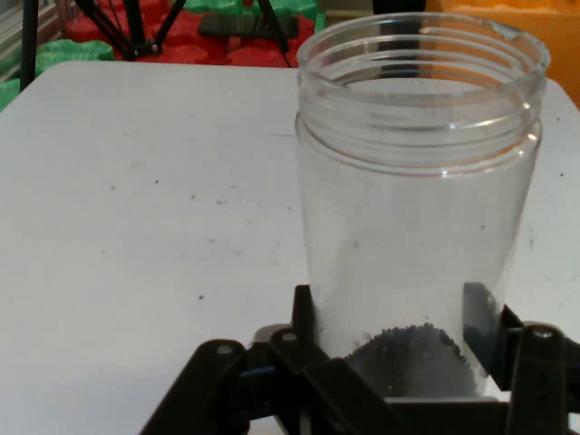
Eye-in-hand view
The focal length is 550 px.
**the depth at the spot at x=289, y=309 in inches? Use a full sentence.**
The spot at x=289, y=309 appears at a camera distance of 14.0 inches.

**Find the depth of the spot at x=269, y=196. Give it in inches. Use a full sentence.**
The camera is separated from the spot at x=269, y=196 by 18.0 inches.

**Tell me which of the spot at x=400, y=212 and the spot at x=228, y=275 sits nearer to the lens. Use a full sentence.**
Of the two, the spot at x=400, y=212 and the spot at x=228, y=275, the one nearest the camera is the spot at x=400, y=212.

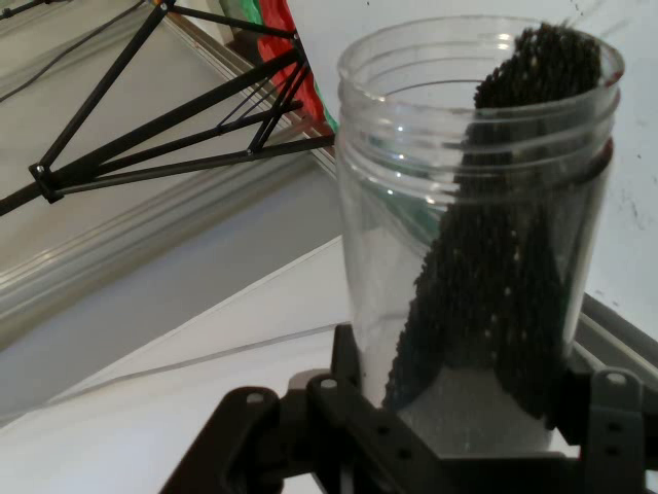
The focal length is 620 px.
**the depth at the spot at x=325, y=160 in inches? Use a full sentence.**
The spot at x=325, y=160 appears at a camera distance of 45.1 inches.

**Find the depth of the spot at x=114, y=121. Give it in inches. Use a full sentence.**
The camera is separated from the spot at x=114, y=121 by 75.4 inches.

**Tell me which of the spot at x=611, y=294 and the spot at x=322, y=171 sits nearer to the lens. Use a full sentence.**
Of the two, the spot at x=611, y=294 and the spot at x=322, y=171, the one nearest the camera is the spot at x=611, y=294.

